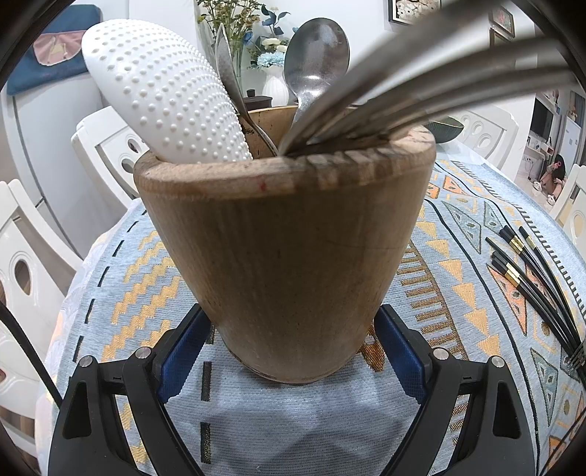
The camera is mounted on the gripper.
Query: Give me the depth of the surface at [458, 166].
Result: The surface at [458, 166] sits about 14.3 inches away.
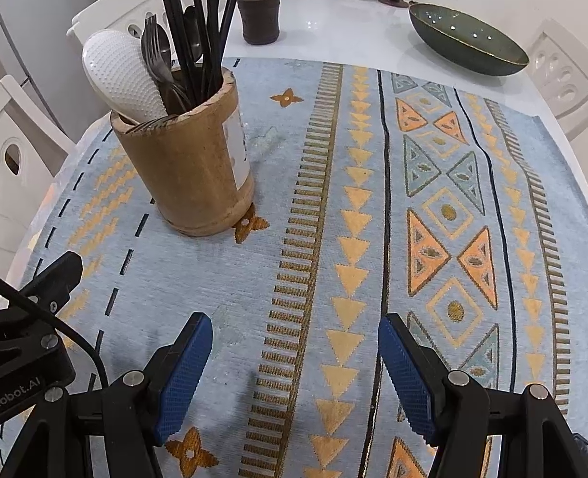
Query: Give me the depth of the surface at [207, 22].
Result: The surface at [207, 22] sits about 6.4 inches away.
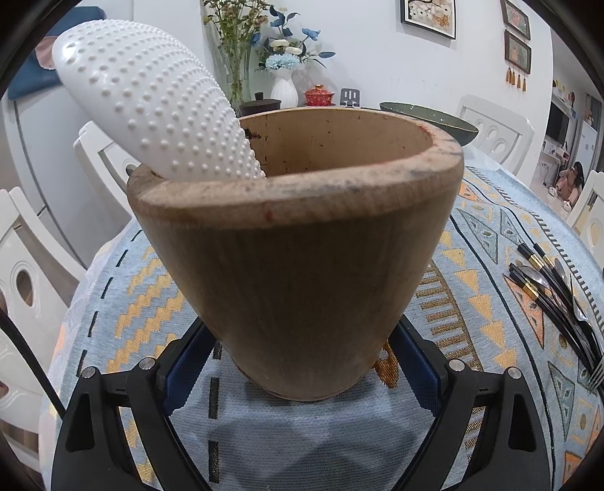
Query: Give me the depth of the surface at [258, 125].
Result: The surface at [258, 125] sits about 3.6 inches away.
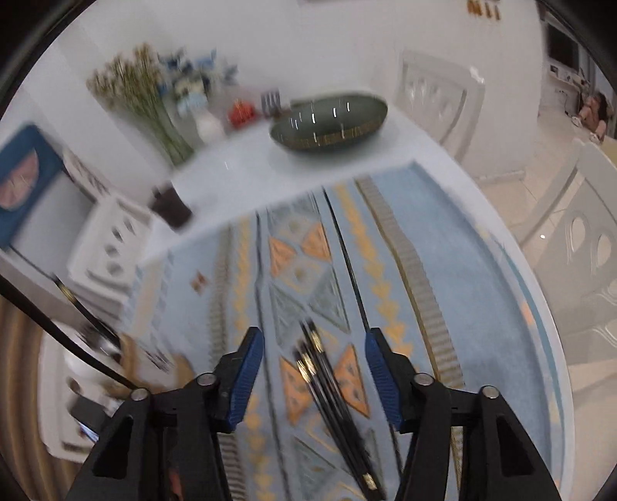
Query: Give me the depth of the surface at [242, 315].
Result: The surface at [242, 315] sits about 12.6 inches away.
